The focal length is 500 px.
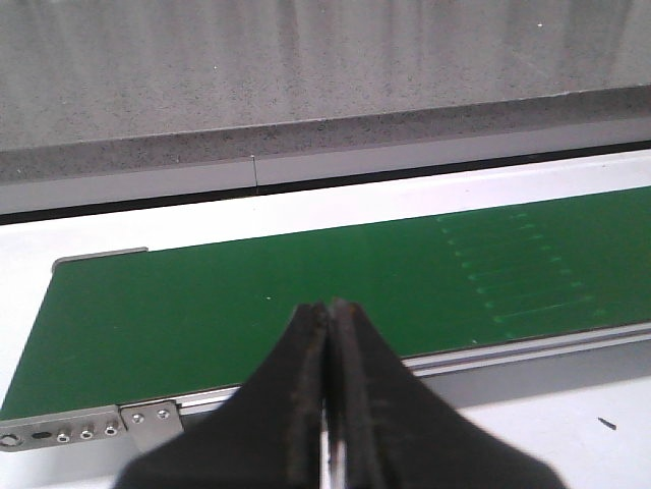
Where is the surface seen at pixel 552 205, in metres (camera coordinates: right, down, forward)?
(0.209, -0.015, 0.464)

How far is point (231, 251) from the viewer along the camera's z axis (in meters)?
0.431

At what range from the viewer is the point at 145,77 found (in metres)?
0.674

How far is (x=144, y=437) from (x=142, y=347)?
58mm

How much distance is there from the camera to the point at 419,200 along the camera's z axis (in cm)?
59.7

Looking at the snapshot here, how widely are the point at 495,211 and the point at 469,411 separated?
0.180m

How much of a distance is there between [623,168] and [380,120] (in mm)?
321

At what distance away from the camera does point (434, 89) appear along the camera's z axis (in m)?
0.617

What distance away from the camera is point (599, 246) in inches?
16.43

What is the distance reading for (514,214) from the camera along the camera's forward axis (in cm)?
45.6

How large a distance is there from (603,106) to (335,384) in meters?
0.627

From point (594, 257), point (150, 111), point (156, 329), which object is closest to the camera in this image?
point (156, 329)

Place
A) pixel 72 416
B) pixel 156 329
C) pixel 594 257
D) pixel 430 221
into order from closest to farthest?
1. pixel 72 416
2. pixel 156 329
3. pixel 594 257
4. pixel 430 221

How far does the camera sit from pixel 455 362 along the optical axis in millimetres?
345

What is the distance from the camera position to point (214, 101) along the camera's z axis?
2.002 ft

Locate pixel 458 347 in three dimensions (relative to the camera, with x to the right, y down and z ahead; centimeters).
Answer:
(9.0, 8.6, 34.2)

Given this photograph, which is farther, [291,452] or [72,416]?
[72,416]

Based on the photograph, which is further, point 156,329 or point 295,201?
point 295,201

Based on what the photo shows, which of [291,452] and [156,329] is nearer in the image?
[291,452]

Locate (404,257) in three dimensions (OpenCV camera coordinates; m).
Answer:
(0.065, 0.029, 0.417)

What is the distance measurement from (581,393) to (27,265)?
534 millimetres

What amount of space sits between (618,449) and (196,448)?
0.386 m

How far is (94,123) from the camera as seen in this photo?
569 mm
